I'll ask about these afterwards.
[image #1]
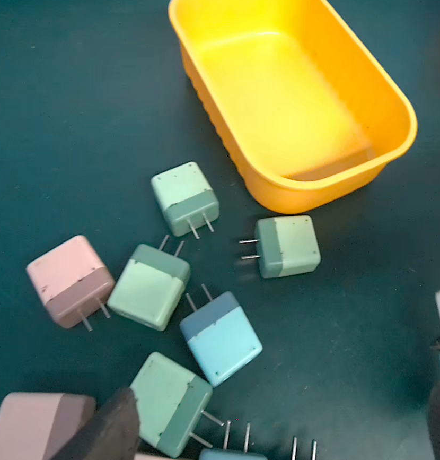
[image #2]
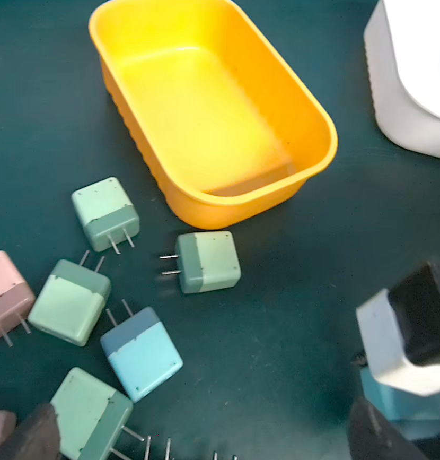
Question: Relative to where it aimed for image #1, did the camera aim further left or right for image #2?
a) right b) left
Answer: a

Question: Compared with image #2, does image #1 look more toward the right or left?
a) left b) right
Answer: a

